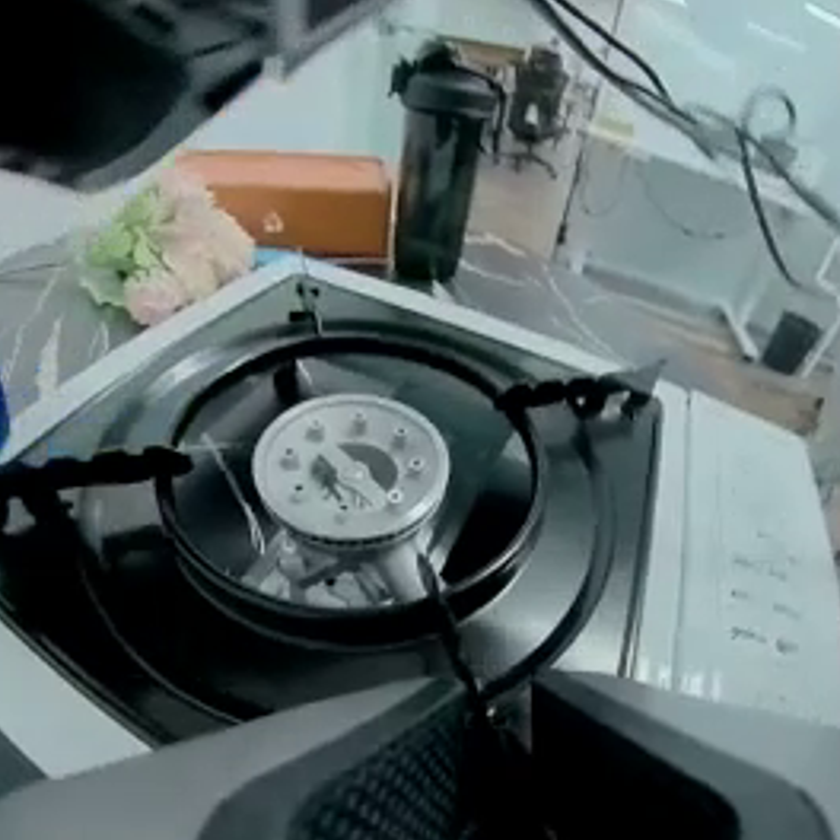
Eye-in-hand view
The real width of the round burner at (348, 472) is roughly 2.6 inches.
